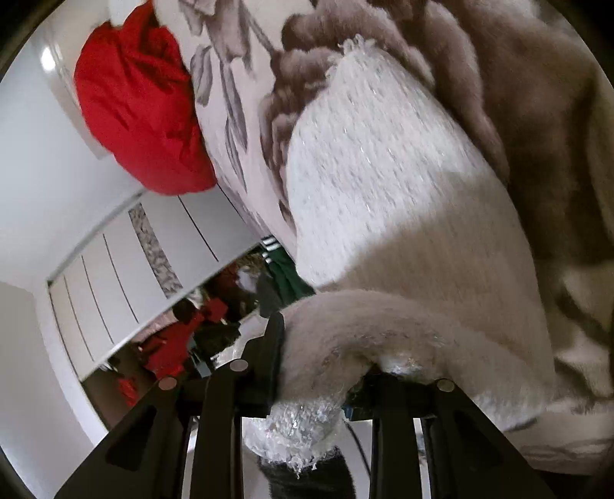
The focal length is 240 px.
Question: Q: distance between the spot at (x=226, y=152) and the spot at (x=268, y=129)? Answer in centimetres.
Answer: 31.9 centimeters

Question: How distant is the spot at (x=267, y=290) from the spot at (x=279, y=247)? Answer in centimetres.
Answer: 17.5 centimeters

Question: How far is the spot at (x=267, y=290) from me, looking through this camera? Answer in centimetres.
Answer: 82.2 centimeters

